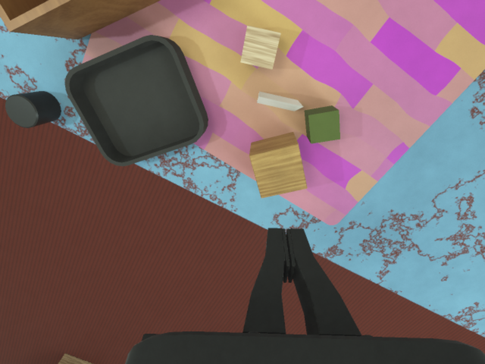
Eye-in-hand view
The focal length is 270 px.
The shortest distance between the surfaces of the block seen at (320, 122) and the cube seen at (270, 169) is 1.4 centimeters.
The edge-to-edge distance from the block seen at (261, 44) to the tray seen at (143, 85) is 5.9 centimeters.
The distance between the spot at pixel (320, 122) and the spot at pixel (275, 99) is 5.7 centimeters.
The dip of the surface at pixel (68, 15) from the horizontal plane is 90 degrees.
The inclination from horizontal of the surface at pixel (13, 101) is 0 degrees.
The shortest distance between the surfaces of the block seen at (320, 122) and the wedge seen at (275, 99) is 1.1 centimeters.
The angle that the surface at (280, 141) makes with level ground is 90 degrees.
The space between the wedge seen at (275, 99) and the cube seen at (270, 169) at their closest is 2.4 centimeters.
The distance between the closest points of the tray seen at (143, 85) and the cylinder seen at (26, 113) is 3.6 centimeters.
